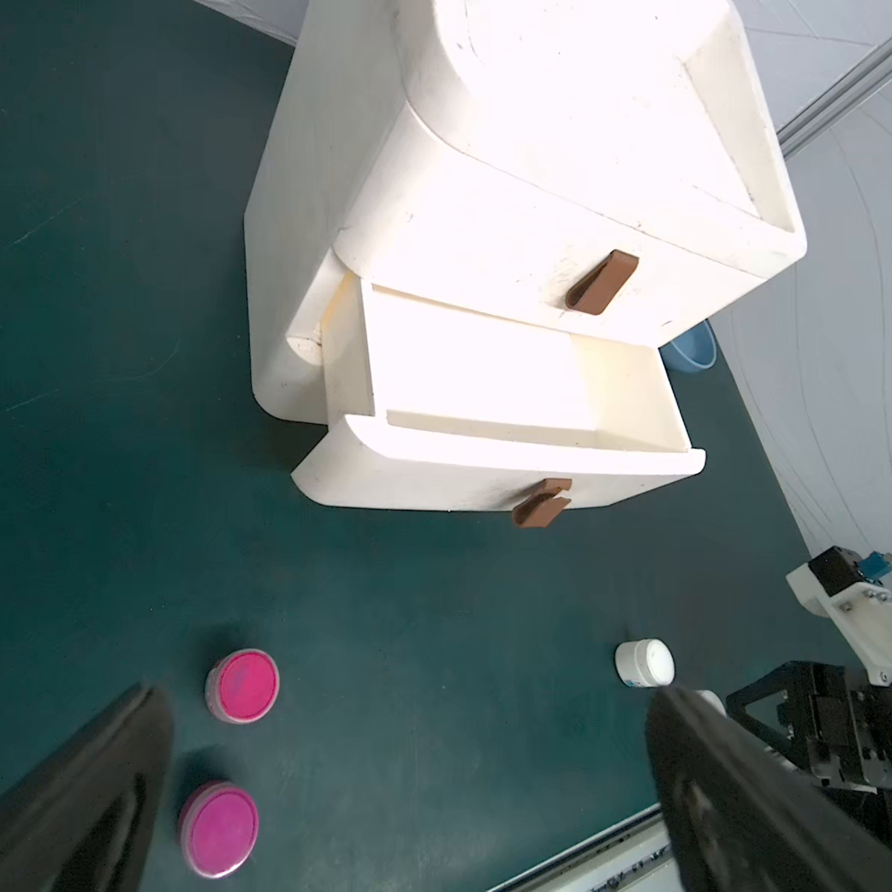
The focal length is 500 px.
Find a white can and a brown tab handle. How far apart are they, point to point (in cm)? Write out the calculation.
White can: at (644, 658), depth ≈ 40.8 cm
Brown tab handle: at (589, 295), depth ≈ 26.3 cm
Offset across the image ≈ 25.9 cm
Depth offset = 40.8 - 26.3 = 14.5 cm
Total distance = √(offset across the image² + depth offset²) = √(25.9² + 14.5²) = 29.7 cm
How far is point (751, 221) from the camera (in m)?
0.259
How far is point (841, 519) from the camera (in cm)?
68.1
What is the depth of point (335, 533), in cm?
34.6
